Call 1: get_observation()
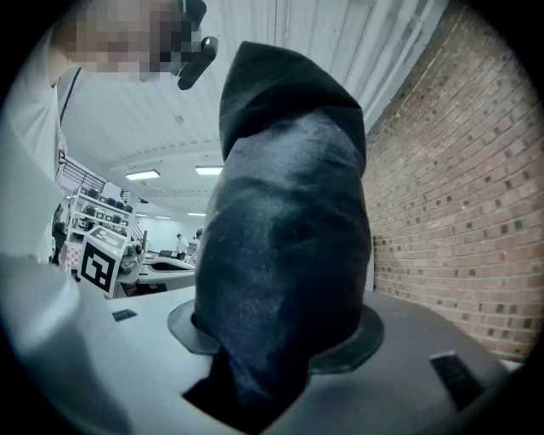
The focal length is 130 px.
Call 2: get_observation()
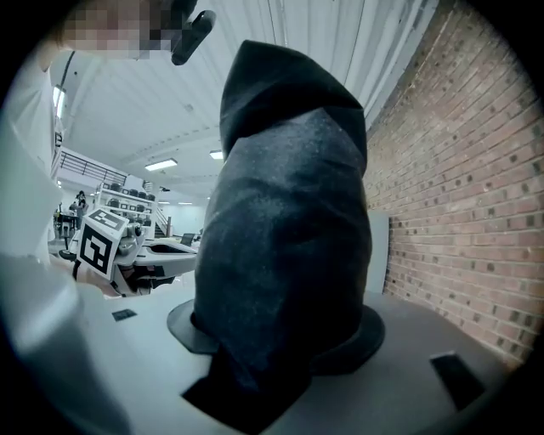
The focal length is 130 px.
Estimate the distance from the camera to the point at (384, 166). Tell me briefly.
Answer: The point at (384, 166) sits about 97.6 cm away.
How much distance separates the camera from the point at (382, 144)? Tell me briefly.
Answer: It's 97.0 cm away.
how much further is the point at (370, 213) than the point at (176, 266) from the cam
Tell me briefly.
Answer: It's 73.5 cm deeper.
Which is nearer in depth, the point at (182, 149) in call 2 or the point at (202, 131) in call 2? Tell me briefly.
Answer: That would be the point at (202, 131) in call 2.
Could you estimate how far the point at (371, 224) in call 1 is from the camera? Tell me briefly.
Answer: It's roughly 111.2 cm from the lens.
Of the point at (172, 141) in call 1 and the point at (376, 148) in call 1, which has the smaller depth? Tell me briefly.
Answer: Pretty sure it's the point at (376, 148) in call 1.
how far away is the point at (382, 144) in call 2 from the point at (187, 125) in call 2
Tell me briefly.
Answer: They're about 279.2 cm apart.
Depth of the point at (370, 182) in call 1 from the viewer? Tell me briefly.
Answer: Estimated at 112.8 cm.
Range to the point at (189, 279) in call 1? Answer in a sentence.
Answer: The camera is 17.1 cm from the point at (189, 279) in call 1.
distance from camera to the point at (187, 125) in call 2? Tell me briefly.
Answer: I'd say 167.0 cm.
